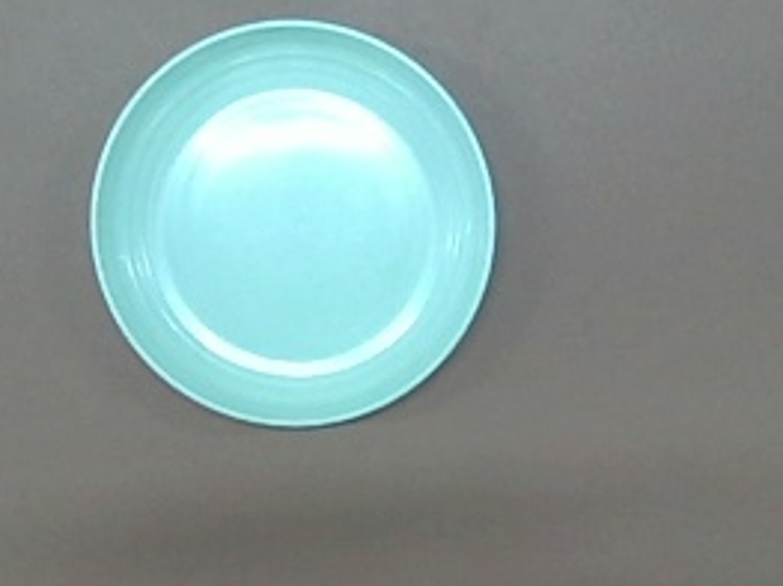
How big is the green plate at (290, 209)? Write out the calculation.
True span ≈ 19.7 cm
Edges: (293, 22), (293, 423)
Span in pixels = 423 - 22 = 401 px
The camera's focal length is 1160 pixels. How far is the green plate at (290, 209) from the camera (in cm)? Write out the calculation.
Distance = focal length * true span / span in pixels = 1160 * 19.7 / 401 = 57.0 cm
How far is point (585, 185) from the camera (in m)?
0.589
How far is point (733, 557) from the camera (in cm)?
61.6
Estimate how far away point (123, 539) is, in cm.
61.3
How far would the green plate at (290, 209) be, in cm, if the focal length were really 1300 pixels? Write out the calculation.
Distance = focal length * true span / span in pixels = 1300 * 19.7 / 401 = 63.9 cm
